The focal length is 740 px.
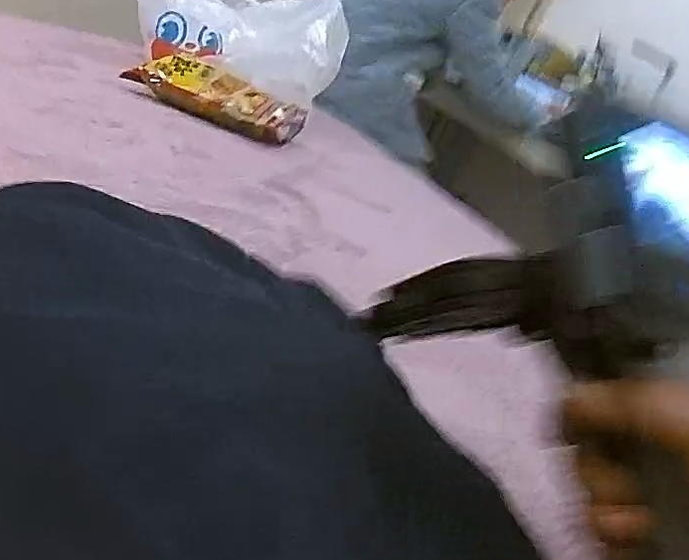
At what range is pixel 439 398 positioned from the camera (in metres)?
0.530

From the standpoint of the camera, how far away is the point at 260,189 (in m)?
0.829

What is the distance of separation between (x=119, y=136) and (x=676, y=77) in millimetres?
1975

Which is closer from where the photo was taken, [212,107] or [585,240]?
[585,240]

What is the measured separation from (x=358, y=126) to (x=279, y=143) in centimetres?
82.7

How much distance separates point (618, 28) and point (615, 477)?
8.080 feet

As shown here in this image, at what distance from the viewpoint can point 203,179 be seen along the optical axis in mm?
767

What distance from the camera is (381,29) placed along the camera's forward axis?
181.6cm

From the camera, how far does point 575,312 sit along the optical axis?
0.921 ft

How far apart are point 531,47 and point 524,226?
63.4 cm

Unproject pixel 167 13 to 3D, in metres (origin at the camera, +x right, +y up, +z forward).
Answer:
(-0.294, 0.494, 1.256)

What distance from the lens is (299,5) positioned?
55.46 inches

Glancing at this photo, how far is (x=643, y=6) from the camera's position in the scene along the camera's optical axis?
2.297 m

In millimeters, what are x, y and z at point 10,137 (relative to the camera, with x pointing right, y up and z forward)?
(-306, 150, 651)

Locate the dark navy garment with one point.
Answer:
(191, 436)

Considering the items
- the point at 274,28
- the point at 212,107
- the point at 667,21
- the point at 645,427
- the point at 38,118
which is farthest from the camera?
the point at 667,21

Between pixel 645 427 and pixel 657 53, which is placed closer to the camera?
pixel 645 427

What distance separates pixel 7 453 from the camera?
0.619 ft
